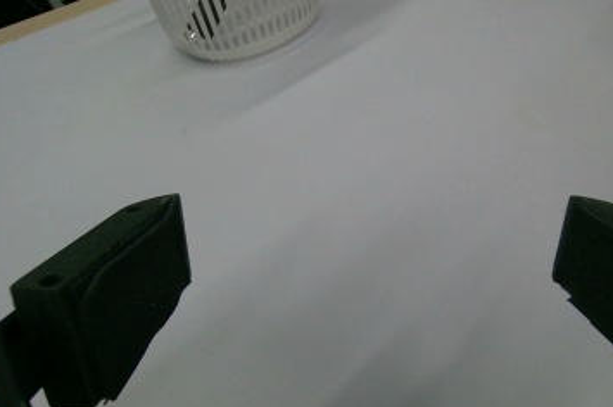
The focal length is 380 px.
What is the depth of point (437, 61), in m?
0.26
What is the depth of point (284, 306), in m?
0.16
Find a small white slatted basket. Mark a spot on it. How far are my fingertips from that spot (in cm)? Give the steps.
Where the fingertips would meet: pixel (378, 213), depth ~ 11.2 cm
Small white slatted basket: pixel (216, 30), depth ~ 25.6 cm
Ahead = object depth - fingertip depth = 25.6 - 11.2 = 14.4 cm
Right of the fingertips ~ -9.8 cm
Down from the fingertips ~ -12.4 cm
Straight-line distance = sqrt(ahead**2 + right**2 + down**2) = sqrt(14.4**2 + (-9.8)**2 + (-12.4)**2) = 21.4 cm
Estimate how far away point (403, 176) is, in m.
0.20
